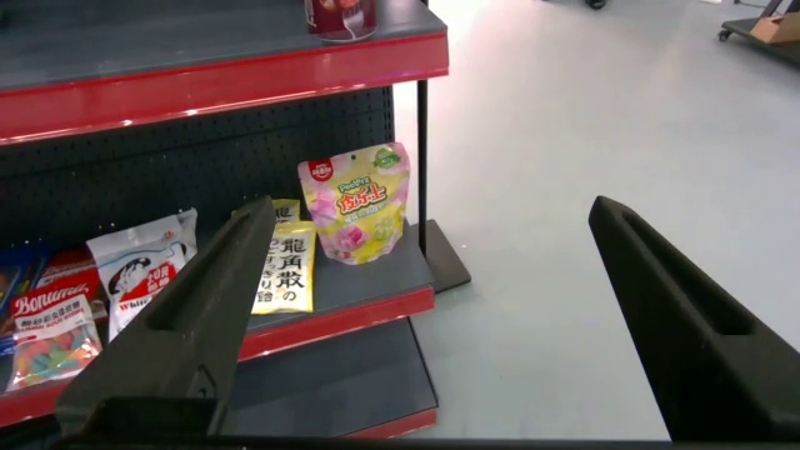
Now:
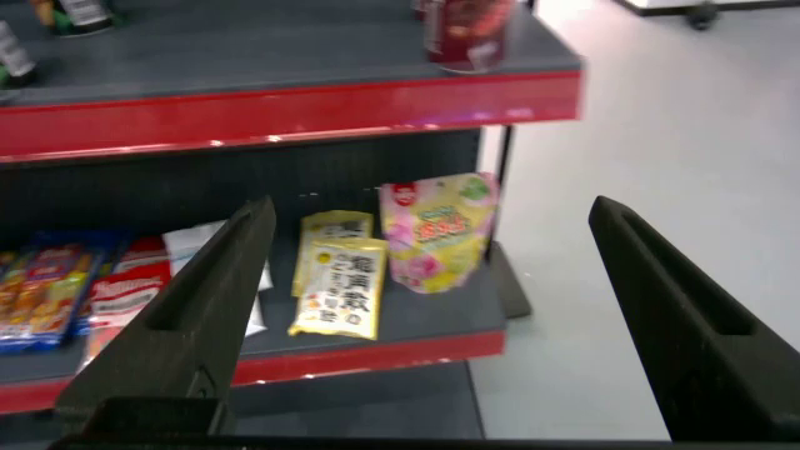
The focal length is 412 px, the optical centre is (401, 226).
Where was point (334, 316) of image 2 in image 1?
[270, 296]
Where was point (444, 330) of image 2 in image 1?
[377, 294]
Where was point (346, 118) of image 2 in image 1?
[240, 90]
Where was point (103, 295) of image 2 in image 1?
[24, 311]
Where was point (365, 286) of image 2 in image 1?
[298, 265]
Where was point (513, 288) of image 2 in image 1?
[450, 259]
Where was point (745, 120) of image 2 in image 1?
[640, 87]
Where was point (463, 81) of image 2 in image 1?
[344, 49]
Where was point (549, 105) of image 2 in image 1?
[423, 65]
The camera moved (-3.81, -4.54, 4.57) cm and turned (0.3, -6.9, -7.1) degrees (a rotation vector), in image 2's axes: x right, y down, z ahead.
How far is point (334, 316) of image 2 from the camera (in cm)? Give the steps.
Same point in image 1: (270, 296)
Lens distortion: small
Without the rotation = (270, 296) rotated by (-0.3, 6.9, 7.1) degrees = (315, 283)
Disparity in y = 283 − 316 = -33 px
Pixels from centre = 283 − 226 = 57 px
Depth = (focal length × move down − pixels from centre × move ahead) / disparity = (412 × (-4.54) − 57 × 4.57) / (-33) = (-1870.48 − 260.49) / (-33) = -2130.97 / (-33) = 64.6 cm
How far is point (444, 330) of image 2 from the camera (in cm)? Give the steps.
Same point in image 1: (377, 294)
Lens distortion: small
Without the rotation = (377, 294) rotated by (-0.3, 6.9, 7.1) degrees = (418, 296)
Disparity in y = 296 − 330 = -34 px
Pixels from centre = 296 − 226 = 70 px
Depth = (focal length × move down − pixels from centre × move ahead) / disparity = (412 × (-4.54) − 70 × 4.57) / (-34) = (-1870.48 − 319.9) / (-34) = -2190.38 / (-34) = 64.4 cm
